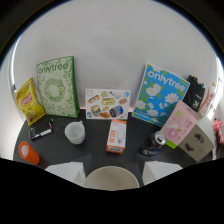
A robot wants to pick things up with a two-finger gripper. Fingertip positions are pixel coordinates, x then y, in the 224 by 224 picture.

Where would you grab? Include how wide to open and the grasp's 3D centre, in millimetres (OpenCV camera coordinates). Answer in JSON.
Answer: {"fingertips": [[65, 137], [86, 129]], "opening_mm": 90, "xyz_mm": [-137, 81, 305]}

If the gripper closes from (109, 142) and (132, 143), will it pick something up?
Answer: No

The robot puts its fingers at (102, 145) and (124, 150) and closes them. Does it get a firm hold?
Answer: No

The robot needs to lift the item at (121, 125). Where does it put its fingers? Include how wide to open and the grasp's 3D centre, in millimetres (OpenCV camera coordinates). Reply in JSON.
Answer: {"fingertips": [[106, 134], [127, 137]], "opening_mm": 81, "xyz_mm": [18, 90, 327]}

